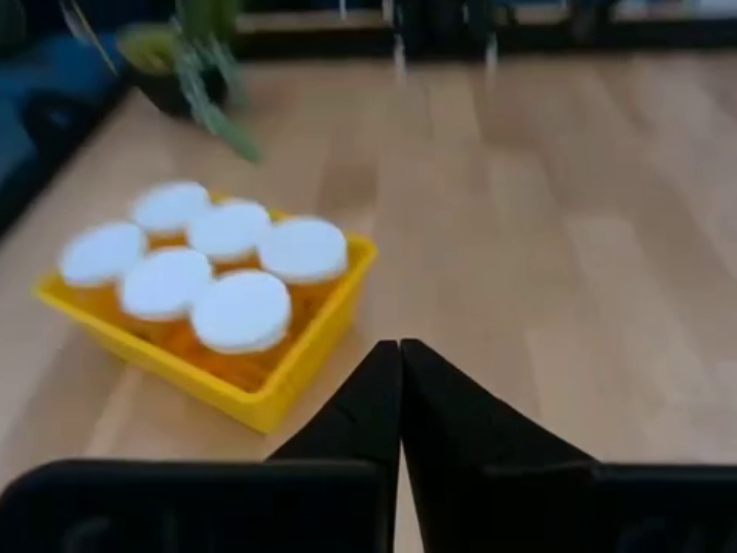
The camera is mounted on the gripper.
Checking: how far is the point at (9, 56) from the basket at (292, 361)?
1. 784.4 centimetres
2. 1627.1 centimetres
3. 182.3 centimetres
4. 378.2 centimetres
4
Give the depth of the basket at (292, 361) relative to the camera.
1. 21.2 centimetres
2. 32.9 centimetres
1
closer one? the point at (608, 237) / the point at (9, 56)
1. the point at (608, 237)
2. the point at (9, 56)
1
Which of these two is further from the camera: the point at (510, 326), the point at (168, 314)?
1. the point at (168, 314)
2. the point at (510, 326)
2
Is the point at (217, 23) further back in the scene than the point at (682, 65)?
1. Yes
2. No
2
